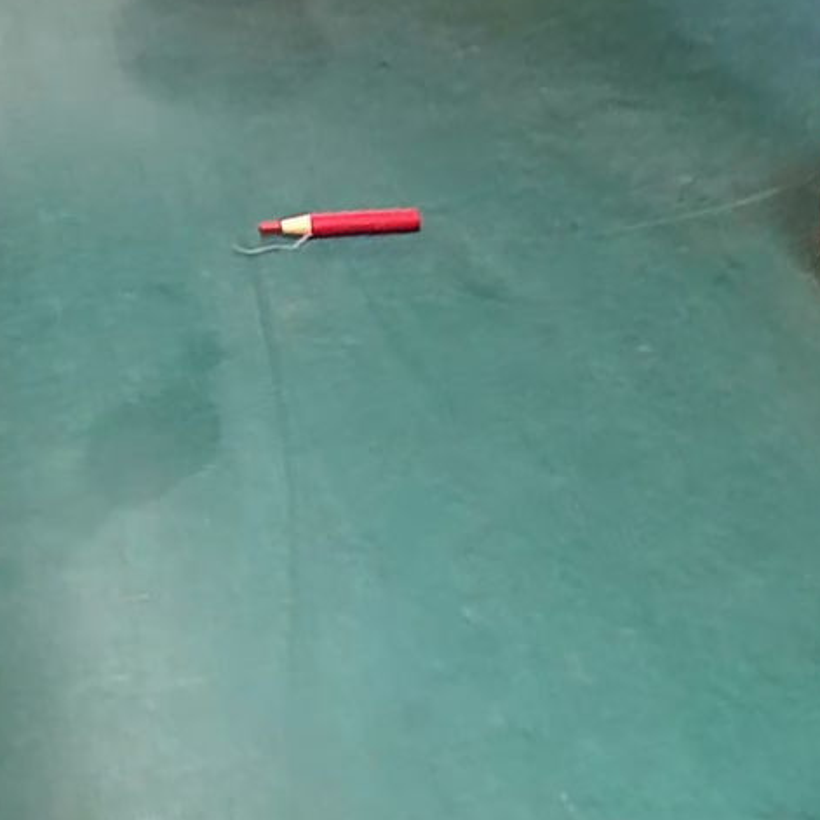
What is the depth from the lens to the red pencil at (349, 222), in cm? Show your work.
Opposite edges: (258, 228), (421, 221)
True size across the view ≈ 7.4 cm
Size in the image = √((421 - 258)² + (228 - 221)²) = 163 px
Focal length ≈ 970 px
Depth = focal length · true size / size in the image = 970 · 7.4 / 163 = 44.0 cm
